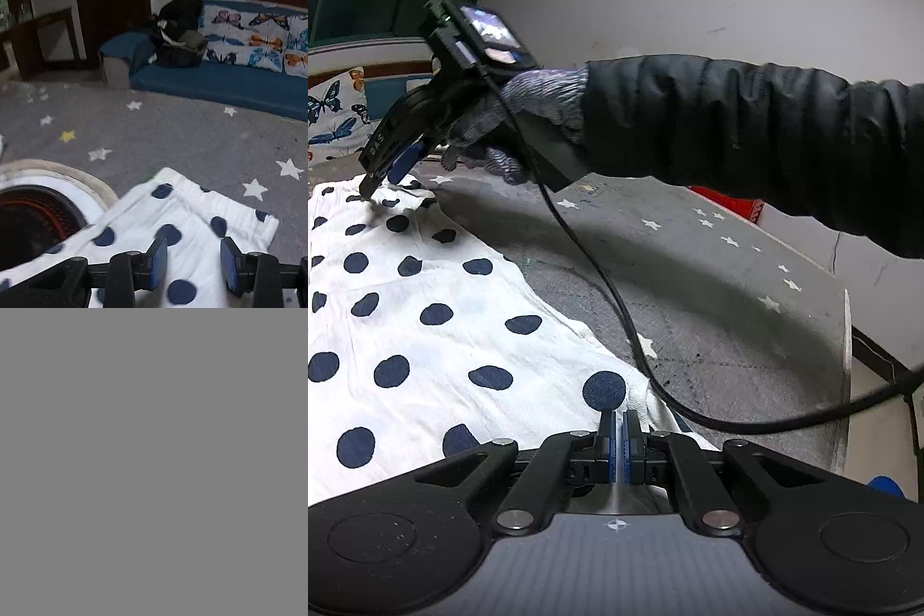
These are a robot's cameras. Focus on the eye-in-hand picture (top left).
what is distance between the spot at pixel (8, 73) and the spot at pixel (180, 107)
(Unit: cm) ~399.5 centimetres
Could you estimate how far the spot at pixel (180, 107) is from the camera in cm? ~33.8 centimetres
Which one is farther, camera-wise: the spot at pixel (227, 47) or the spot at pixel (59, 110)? the spot at pixel (227, 47)
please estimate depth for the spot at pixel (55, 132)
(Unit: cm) ~33.5 centimetres
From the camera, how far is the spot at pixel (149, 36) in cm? ~131.9 centimetres
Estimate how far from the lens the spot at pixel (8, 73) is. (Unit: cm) ~332.9 centimetres
